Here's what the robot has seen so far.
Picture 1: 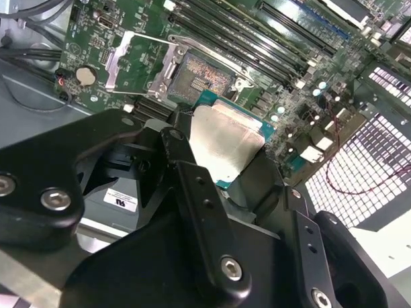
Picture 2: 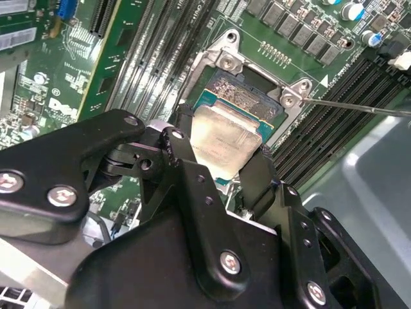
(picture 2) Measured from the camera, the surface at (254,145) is 145 millimeters away.
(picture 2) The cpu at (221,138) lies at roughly 143 millimeters from the camera.
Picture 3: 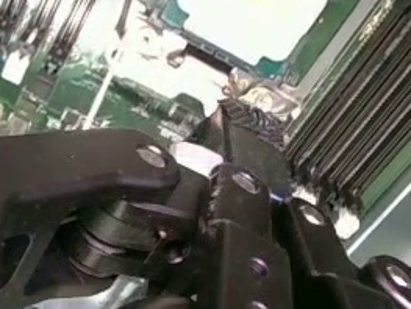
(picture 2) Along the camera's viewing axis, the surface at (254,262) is 75 millimeters out.
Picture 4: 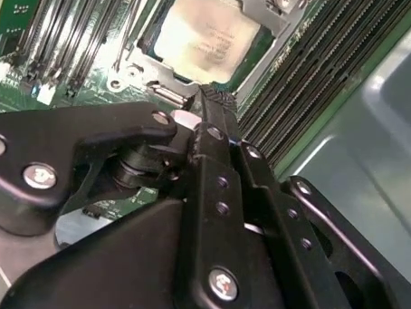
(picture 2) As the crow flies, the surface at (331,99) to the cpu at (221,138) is 82 millimeters.
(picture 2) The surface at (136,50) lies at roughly 151 millimeters from the camera.
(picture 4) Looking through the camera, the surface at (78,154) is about 82 millimeters away.
